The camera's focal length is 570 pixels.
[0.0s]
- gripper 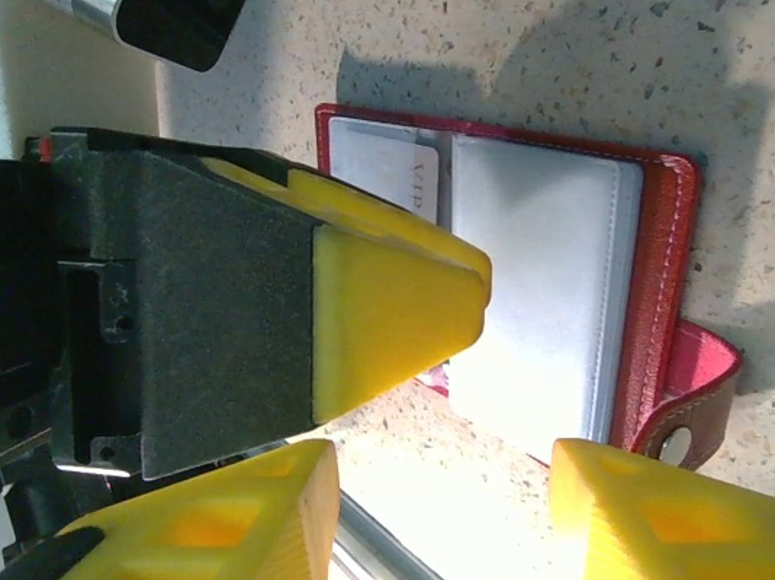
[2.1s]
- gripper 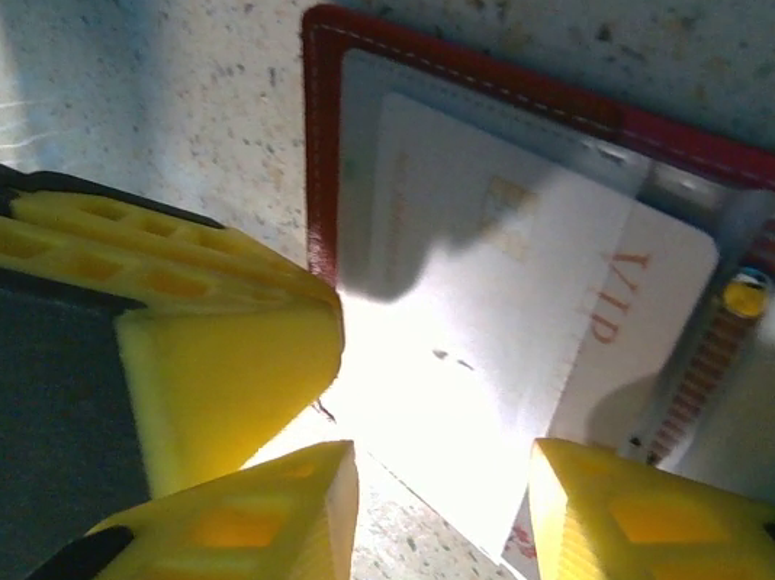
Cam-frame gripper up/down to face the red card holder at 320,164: up
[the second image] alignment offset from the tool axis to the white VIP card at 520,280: 0.012 m right, 0.031 m up
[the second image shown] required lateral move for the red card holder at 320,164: left
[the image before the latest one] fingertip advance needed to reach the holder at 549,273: 0.072 m
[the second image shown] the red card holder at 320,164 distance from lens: 0.112 m
